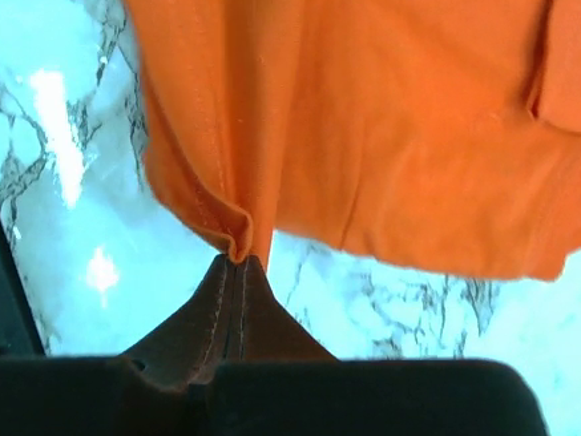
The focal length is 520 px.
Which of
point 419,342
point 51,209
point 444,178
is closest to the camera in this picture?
point 51,209

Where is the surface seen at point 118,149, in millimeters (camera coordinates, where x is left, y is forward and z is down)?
(65, 194, -26)

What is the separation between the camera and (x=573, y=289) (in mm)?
279

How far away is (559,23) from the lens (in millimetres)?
205

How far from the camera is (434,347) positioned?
27.2 centimetres

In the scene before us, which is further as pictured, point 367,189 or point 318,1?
point 367,189

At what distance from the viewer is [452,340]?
0.896 ft

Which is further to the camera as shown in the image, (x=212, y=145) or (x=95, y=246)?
(x=95, y=246)

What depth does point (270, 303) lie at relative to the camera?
4.20 inches

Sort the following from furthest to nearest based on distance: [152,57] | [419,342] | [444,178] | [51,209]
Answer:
[419,342] > [444,178] > [51,209] > [152,57]

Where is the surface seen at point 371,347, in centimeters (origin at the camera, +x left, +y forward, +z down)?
(-4.0, 26.2, 6.4)

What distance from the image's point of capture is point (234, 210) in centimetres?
16.5

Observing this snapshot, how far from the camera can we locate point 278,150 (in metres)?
0.191

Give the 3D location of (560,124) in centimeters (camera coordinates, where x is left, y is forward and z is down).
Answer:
(-11.1, 21.8, -3.9)

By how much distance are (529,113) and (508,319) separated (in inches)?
4.48

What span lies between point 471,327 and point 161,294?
157 millimetres

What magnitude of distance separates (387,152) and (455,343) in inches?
4.84

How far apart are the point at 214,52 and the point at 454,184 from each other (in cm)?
11.2

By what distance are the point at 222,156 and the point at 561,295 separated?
0.655ft

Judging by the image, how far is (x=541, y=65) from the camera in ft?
0.688

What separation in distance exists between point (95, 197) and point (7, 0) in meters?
0.075

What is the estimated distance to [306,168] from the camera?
20.2cm

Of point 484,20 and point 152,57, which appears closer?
point 152,57
